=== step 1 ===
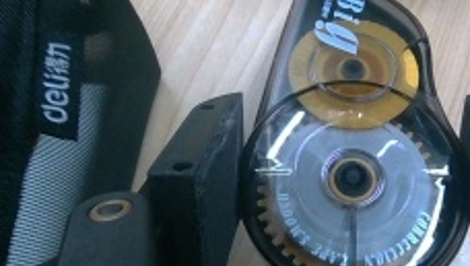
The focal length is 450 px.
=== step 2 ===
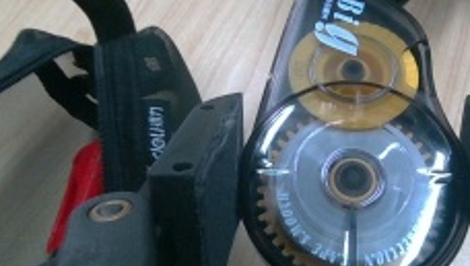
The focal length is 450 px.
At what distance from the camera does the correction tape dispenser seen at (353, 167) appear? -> Roughly 8.5 centimetres.
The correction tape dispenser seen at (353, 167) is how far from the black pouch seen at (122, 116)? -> approx 7.7 centimetres
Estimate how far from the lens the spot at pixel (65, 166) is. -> About 22.6 centimetres.
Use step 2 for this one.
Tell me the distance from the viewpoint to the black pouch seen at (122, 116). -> I'd estimate 13.8 centimetres.
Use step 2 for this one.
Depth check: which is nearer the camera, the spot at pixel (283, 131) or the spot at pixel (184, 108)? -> The spot at pixel (283, 131) is nearer the lens.
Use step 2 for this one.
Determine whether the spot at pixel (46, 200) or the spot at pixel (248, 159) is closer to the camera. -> Closer: the spot at pixel (248, 159)
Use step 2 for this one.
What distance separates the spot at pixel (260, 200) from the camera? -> The spot at pixel (260, 200) sits about 8.8 centimetres away.
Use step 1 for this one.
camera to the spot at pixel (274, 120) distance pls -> Its depth is about 8.9 centimetres.
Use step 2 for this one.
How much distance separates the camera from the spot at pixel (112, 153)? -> 12.5 centimetres.
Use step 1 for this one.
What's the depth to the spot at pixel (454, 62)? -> Close to 15.4 centimetres.
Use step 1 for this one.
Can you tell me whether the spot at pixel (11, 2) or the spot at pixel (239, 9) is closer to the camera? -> The spot at pixel (11, 2) is closer.
